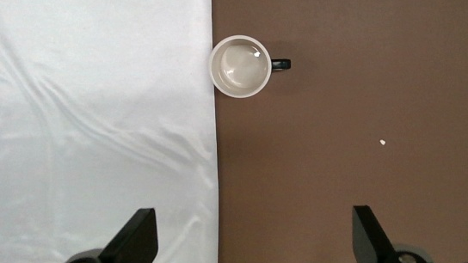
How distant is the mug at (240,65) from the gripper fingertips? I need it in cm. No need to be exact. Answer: 43 centimeters
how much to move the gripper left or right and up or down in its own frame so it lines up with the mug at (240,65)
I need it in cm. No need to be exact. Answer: left by 5 centimeters, then up by 5 centimeters
